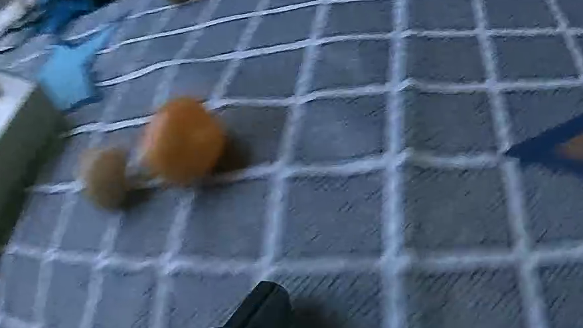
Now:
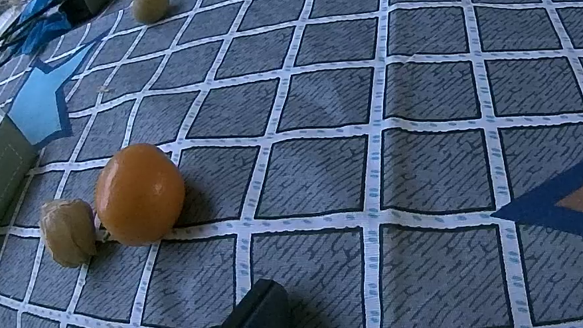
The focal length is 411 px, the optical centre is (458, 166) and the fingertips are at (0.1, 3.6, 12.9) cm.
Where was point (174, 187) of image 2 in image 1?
[215, 134]
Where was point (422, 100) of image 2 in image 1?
[435, 66]
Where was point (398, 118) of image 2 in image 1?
[414, 78]
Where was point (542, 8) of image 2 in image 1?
out of view
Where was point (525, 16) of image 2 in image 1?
[526, 0]
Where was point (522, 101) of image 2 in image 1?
[522, 68]
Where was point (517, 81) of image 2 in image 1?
[518, 52]
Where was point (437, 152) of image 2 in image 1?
[448, 107]
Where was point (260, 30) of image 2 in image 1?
[286, 8]
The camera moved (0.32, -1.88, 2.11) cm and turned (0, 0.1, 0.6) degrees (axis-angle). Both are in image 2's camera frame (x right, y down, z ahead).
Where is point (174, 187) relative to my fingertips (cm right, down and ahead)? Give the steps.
In image 1: (215, 134)
Lens distortion: too large to triangulate
Depth ≈ 11.3 cm
Right of the camera ≈ -9.5 cm
Down from the camera ≈ 0.7 cm
Offset = (right, down, depth) - fingertips = (-9.5, 0.7, 11.3) - (0.1, 3.6, 12.9) = (-9.6, -2.9, -1.6) cm
Between the fingers? no
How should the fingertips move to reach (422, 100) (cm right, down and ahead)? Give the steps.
In image 1: (435, 66)
Lens distortion: small
Without the rotation = (435, 66) rotated by (0, -0.1, -0.6) degrees = (433, 66)
Parallax in y = 66 - 100 = -34 px
Pixels from centre = 66 - 166 = -100 px
Depth = (focal length · move down - pixels from centre · move ahead) / parallax = (411 · (-1.88) - (-100) · 2.11) / (-34) = (-772.68 - (-211)) / (-34) = -561.68 / (-34) = 16.5 cm
Right of the camera = (x - centre x) · depth / focal length = (422 - 458) · 16.5 / 411 = -1.4 cm
Down from the camera = (y - centre y) · depth / focal length = (100 - 166) · 16.5 / 411 = -2.6 cm
Offset = (right, down, depth) - fingertips = (-1.4, -2.6, 16.5) - (0.1, 3.6, 12.9) = (-1.5, -6.2, 3.6) cm
Between the fingers? no
